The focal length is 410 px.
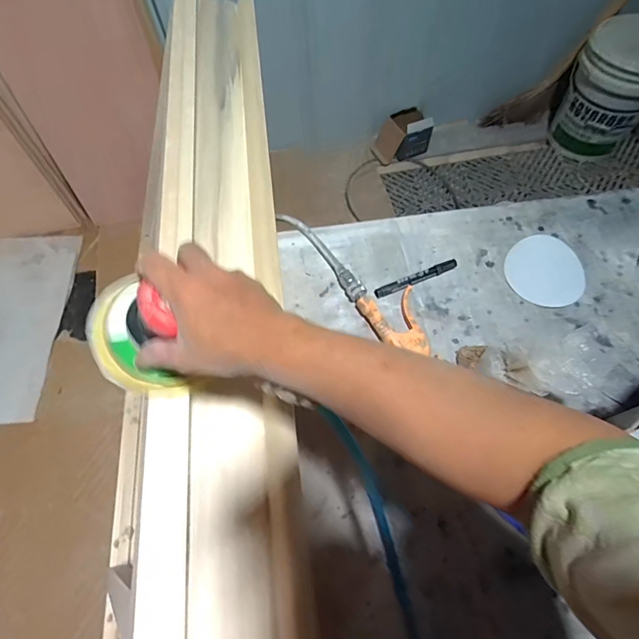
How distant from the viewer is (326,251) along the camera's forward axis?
624 millimetres

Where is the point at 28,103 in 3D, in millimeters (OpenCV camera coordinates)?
(-855, -637, 1197)

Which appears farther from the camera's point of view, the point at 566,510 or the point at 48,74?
the point at 48,74

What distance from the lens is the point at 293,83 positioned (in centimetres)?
149.6

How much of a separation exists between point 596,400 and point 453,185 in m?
1.397

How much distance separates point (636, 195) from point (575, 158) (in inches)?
50.94

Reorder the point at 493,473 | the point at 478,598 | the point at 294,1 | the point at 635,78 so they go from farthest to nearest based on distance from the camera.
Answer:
the point at 294,1
the point at 635,78
the point at 478,598
the point at 493,473

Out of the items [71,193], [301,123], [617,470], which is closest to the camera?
[617,470]

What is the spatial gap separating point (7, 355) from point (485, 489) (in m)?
1.599

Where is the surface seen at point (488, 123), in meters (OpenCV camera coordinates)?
(0.780, -0.906, 1.880)

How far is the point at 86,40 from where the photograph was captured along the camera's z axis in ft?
3.640

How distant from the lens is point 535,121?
1916 mm

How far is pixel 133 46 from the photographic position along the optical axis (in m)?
1.115

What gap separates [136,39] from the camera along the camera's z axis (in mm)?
1102

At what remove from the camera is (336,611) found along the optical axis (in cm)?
43.9

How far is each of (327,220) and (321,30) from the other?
61.6cm

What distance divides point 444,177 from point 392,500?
1516 millimetres

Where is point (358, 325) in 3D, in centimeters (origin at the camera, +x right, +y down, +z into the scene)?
(5.5, 0.9, 58.3)

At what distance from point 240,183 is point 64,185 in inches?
45.08

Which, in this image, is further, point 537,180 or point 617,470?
point 537,180

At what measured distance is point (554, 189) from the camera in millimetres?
1695

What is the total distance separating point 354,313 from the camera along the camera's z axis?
590 mm

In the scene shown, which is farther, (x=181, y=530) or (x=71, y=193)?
(x=71, y=193)
